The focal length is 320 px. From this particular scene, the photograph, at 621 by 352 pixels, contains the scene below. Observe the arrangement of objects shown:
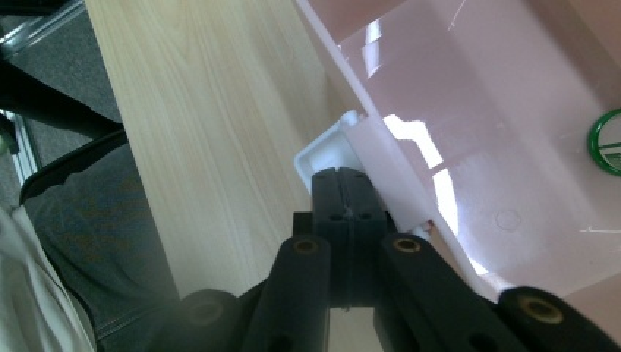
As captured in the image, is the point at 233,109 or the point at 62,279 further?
the point at 62,279

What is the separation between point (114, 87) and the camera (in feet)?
0.840

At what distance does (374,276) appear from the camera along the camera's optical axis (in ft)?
0.275

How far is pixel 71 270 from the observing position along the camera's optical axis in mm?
322

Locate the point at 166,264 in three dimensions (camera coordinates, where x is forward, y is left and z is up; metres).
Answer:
(0.331, 0.150, -0.093)

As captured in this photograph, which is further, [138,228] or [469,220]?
[138,228]

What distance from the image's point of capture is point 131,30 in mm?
258

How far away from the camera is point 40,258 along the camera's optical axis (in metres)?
0.319

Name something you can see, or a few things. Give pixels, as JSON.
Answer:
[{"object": "latch", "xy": [331, 150]}]

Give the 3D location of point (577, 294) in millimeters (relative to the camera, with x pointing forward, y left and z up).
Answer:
(182, -154, -68)

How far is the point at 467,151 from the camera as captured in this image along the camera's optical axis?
0.646ft

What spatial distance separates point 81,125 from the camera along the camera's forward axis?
1.519ft

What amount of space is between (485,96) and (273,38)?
0.149m

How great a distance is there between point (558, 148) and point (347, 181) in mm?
156

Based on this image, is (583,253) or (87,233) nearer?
(583,253)

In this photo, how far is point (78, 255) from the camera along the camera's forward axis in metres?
0.323

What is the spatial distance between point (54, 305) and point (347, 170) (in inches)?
13.37

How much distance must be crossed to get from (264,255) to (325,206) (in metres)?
0.145
